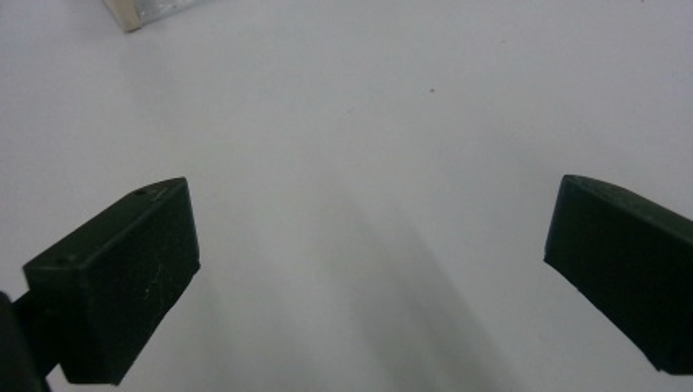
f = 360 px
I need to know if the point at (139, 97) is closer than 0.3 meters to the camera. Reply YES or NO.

YES

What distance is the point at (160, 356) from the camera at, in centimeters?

I'd estimate 14.0 centimeters.

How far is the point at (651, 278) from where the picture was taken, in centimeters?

It's roughly 6.6 centimeters from the lens.

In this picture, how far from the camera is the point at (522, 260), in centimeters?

Somewhere near 15.1 centimeters.

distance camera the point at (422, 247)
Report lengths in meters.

Looks like 0.156 meters.

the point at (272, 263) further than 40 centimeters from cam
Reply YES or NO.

NO

